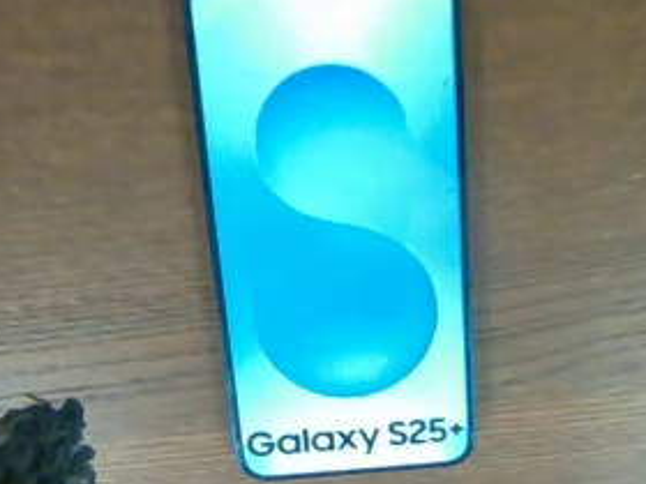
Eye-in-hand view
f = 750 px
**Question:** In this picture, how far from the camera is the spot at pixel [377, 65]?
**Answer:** 211 mm

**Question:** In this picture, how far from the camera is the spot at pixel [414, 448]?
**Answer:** 246 mm

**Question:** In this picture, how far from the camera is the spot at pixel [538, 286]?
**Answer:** 237 mm

